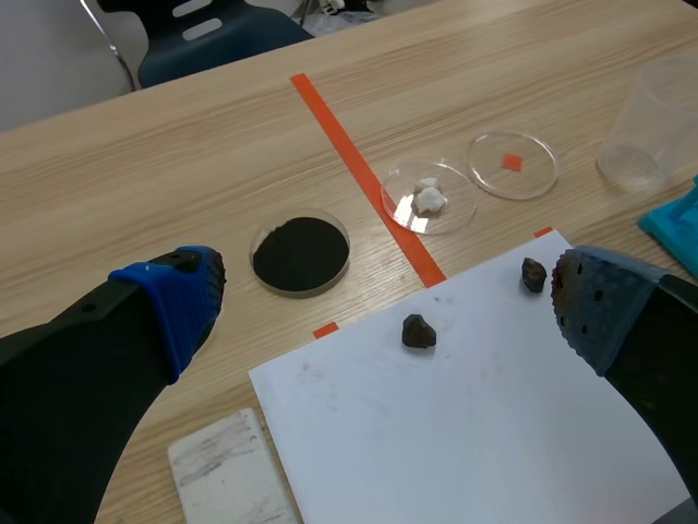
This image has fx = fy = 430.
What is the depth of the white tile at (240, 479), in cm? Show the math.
True size ≈ 6.3 cm
Opposite edges: (181, 505), (276, 464)
Apparent size = √((276 − 181)² + (505 − 464)²) = 103 px
Distance = focal length × true size / apparent size = 430 × 6.3 / 103 = 26.3 cm
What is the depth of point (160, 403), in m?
0.313
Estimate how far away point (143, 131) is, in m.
0.468
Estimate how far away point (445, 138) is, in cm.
45.3
